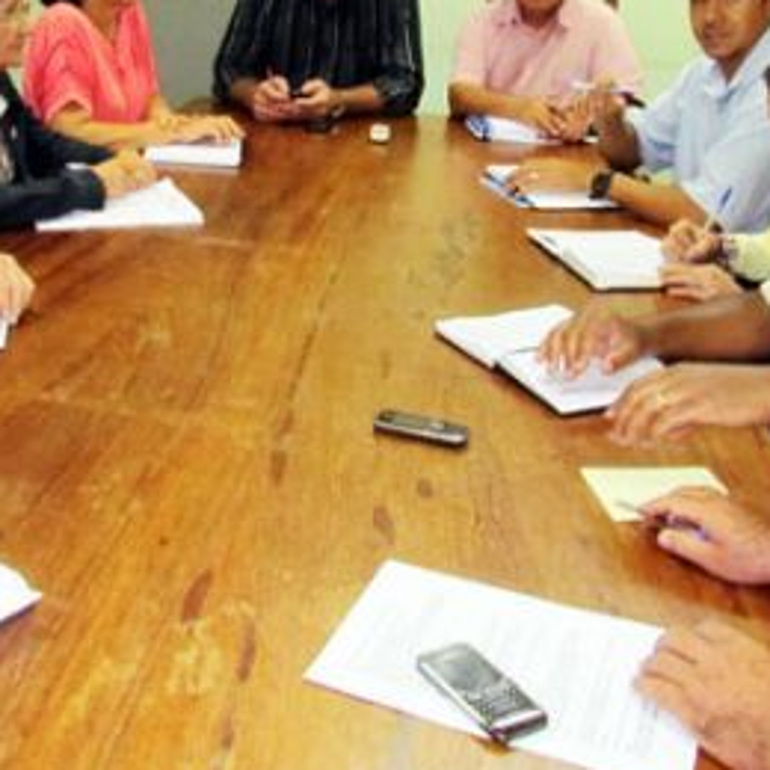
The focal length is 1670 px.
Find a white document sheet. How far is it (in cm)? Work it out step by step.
Location: (528, 655)
Edge pixels: (347, 614), (697, 747)
Span in the image = √((697 − 347)² + (747 − 614)²) = 374 px
Real span ≈ 28.3 cm
Distance = focal length × real span / span in the image = 1670 × 28.3 / 374 = 126.4 cm
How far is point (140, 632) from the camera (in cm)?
127.6
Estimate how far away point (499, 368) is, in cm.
181.5
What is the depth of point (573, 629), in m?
1.305
